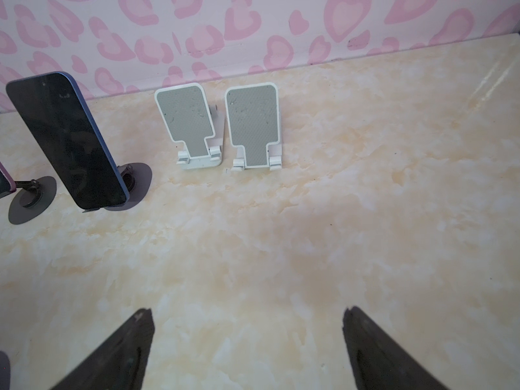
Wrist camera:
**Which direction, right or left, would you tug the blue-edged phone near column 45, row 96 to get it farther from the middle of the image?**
Left.

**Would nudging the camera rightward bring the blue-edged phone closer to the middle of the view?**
No.

